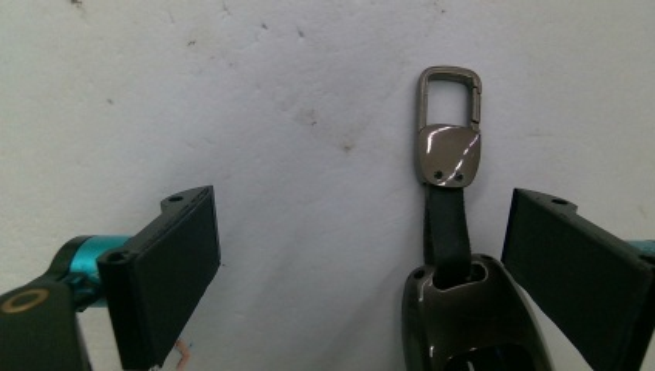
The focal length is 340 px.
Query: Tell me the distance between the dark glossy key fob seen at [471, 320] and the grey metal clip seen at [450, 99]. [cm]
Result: 7.4 centimeters
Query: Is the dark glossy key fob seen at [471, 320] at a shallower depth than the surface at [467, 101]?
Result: yes
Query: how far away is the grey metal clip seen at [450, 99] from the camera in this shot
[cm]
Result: 12.0 centimeters
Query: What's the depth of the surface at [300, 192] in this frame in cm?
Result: 11.9 centimeters
